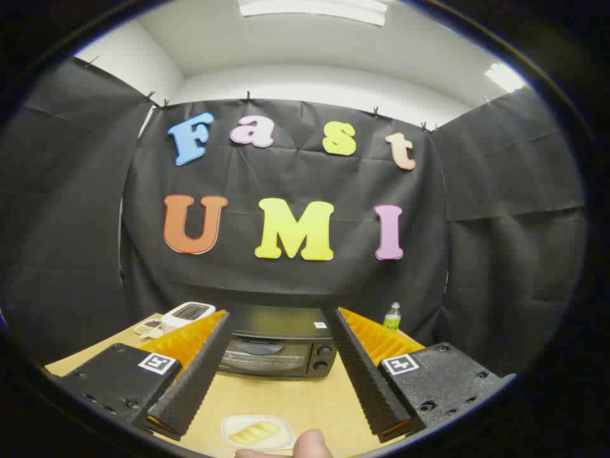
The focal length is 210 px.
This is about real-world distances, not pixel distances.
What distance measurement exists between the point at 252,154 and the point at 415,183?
0.907 meters

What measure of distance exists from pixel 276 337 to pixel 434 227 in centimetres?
105.0

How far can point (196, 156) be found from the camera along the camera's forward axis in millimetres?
867

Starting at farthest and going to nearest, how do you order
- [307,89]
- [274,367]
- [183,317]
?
1. [307,89]
2. [183,317]
3. [274,367]

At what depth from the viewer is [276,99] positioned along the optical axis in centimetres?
99.2

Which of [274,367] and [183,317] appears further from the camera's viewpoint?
[183,317]

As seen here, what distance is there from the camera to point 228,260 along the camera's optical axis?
827mm

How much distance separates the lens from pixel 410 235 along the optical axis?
975mm

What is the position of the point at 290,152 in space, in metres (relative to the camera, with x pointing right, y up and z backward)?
(-0.068, 0.440, -0.965)

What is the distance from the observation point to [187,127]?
0.860m

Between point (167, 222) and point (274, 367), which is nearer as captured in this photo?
point (274, 367)

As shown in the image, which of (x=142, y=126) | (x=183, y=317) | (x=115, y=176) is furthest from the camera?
(x=142, y=126)

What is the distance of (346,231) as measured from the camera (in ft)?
3.072

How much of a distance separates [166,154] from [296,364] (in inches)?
46.64

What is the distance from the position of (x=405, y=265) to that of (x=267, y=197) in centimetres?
78.5

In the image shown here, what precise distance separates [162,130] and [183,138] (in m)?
0.190

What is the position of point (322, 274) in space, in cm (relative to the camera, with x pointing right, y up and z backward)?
(7.9, -22.8, -87.9)

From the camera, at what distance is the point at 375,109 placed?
1.112 metres

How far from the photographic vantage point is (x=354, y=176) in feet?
3.301

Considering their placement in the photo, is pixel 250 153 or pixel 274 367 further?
pixel 250 153

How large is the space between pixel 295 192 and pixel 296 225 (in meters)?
0.182

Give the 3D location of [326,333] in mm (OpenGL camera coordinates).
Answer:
(61, -298, -450)

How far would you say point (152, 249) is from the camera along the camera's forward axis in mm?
753
